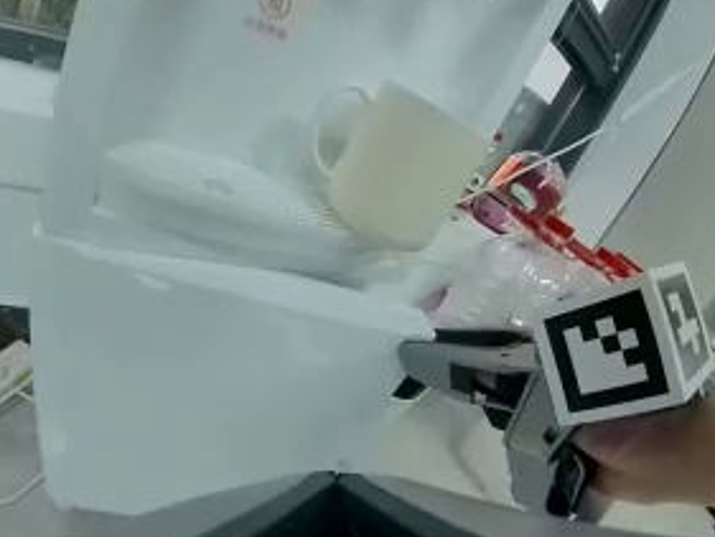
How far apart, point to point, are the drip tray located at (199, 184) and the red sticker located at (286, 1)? Estimated: 4.8 inches.
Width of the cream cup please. Around 4.3 inches, I'd say.
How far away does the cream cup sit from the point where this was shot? Looks like 8.7 inches.
